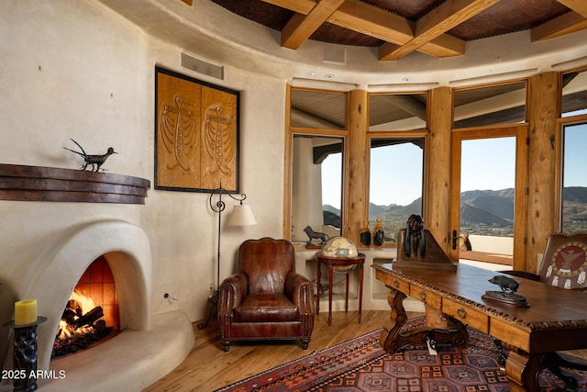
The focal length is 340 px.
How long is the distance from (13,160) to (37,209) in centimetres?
35

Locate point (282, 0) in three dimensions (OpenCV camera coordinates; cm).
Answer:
(-11, -183, 317)

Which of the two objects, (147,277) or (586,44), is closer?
(147,277)

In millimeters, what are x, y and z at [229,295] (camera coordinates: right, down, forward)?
(-603, 937, 3205)

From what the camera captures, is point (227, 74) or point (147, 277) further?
point (227, 74)

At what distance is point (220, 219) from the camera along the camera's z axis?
4.11 m

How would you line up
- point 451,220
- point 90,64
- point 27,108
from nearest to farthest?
point 27,108, point 90,64, point 451,220

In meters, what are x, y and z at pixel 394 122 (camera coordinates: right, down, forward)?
(1.46, -1.06, 4.89)

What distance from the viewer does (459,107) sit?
4707mm

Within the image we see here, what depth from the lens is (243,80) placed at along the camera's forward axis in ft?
14.0

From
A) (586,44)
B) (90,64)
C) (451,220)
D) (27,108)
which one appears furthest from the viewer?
(451,220)

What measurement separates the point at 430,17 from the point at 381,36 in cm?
53

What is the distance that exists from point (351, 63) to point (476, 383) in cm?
376

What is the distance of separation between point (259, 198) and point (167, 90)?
1659mm

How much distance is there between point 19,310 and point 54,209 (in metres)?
0.66

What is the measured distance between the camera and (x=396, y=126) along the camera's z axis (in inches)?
192

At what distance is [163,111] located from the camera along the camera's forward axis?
3.59 m

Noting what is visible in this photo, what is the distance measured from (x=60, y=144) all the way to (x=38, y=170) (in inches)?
15.9

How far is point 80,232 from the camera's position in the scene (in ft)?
7.54

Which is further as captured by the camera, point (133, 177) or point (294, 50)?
point (294, 50)

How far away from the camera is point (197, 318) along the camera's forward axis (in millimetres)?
3902

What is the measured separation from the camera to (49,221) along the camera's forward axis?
224 centimetres

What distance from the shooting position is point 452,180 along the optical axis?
4645 millimetres
